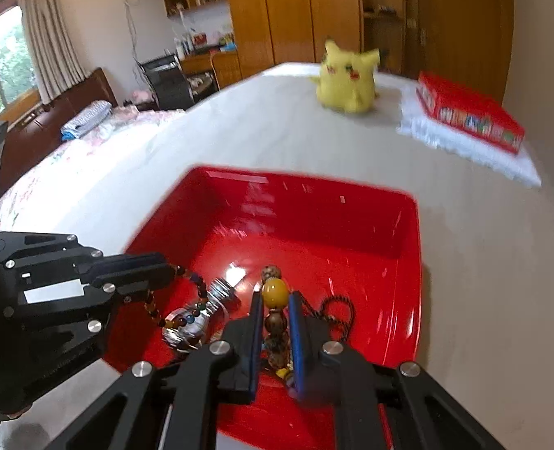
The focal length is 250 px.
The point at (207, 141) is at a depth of 45.7 cm.
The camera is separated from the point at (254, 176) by 26.7 cm.
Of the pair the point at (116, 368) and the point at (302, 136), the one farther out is the point at (302, 136).
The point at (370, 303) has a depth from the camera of 21.6 cm.
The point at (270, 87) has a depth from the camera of 67.0 cm.
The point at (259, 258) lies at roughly 26.4 cm from the camera.
